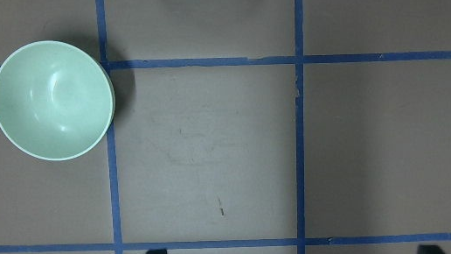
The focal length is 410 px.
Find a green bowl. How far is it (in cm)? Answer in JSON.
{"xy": [52, 95], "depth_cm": 50.5}
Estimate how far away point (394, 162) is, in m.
0.525
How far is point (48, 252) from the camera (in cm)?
54.1
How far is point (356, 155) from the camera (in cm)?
52.4
